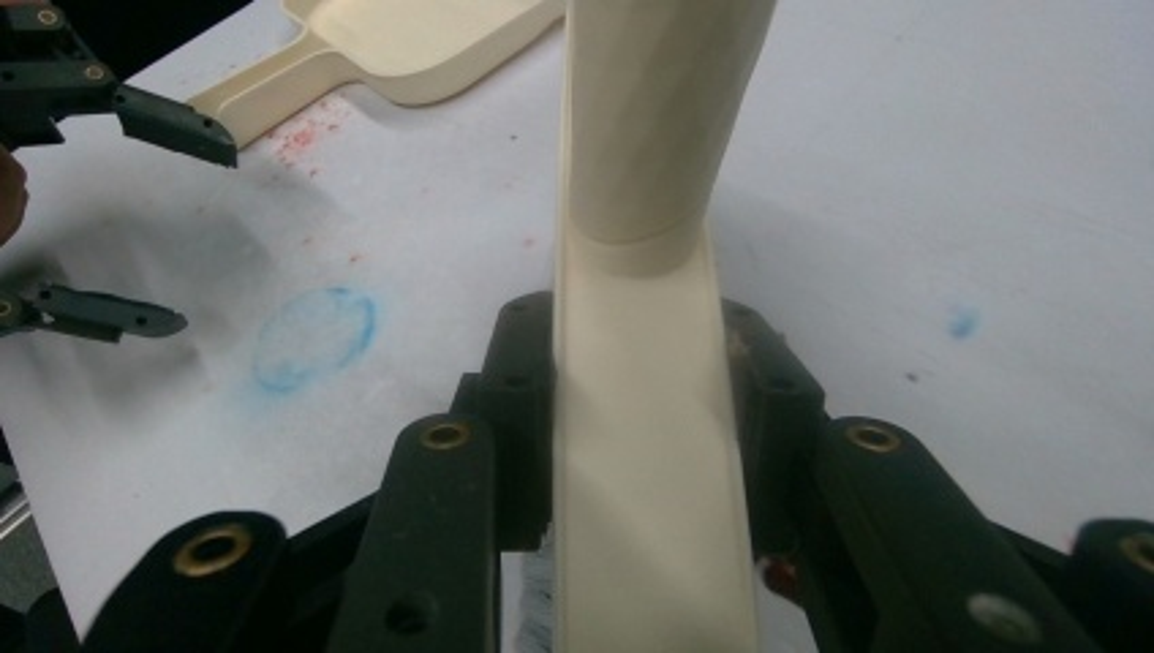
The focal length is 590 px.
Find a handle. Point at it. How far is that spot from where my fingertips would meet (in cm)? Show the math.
Where the fingertips would meet: at (622, 360), depth ≈ 11.2 cm
Handle: at (251, 102), depth ≈ 29.0 cm
Ahead = object depth − fingertip depth = 29.0 − 11.2 = 17.8 cm
Right of the fingertips ≈ -16.9 cm
Down from the fingertips ≈ -11.7 cm
Straight-line distance = √(ahead² + right² + down²) = √(17.8² + (-16.9)² + (-11.7)²) = 27.2 cm
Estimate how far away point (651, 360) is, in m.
0.091
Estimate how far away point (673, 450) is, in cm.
8.2
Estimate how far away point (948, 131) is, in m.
0.204
